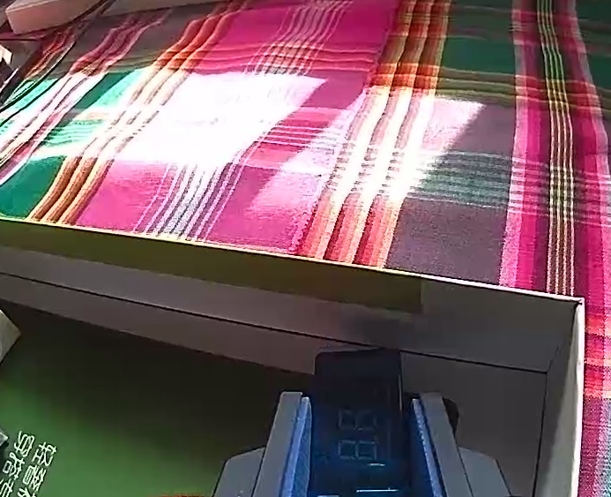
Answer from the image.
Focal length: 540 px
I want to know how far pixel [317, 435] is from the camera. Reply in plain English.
Pixel [317, 435] sits 11.9 centimetres from the camera.
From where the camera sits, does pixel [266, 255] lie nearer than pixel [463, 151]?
Yep.
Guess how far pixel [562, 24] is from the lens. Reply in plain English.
The distance between the lens and pixel [562, 24] is 26.5 centimetres.
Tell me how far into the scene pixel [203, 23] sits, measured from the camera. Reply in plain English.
In camera coordinates, pixel [203, 23] has a depth of 32.1 centimetres.
